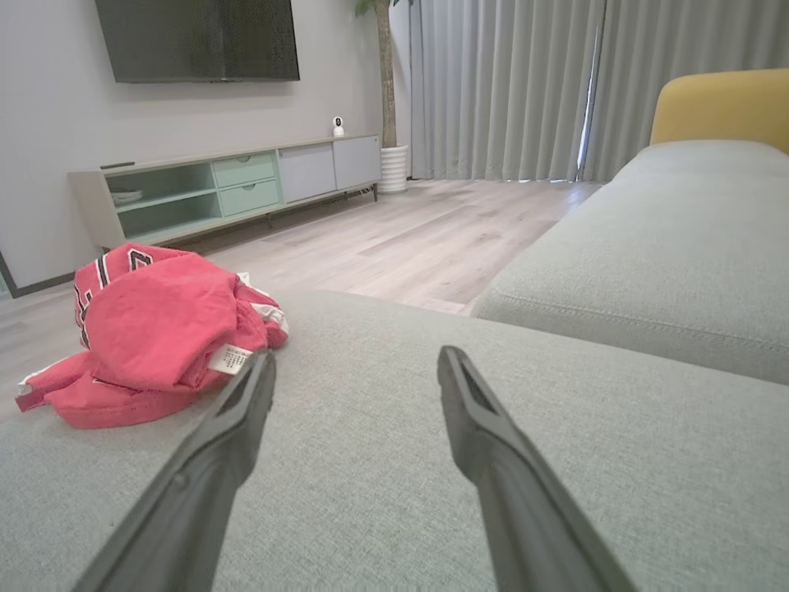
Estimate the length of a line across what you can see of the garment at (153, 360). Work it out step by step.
True size ≈ 15.9 cm
Endpoints: (121, 424), (204, 260)
Size in pixels = √((204 - 121)² + (424 - 260)²) = 184 px
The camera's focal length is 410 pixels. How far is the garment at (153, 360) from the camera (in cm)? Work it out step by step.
Distance = focal length · true size / size in pixels = 410 · 15.9 / 184 = 35.4 cm
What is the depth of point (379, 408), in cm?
29.6
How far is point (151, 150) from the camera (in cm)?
218.0
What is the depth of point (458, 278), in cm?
154.9
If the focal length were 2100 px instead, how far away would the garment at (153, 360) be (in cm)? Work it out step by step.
Distance = focal length · true size / size in pixels = 2100 · 15.9 / 184 = 181.5 cm
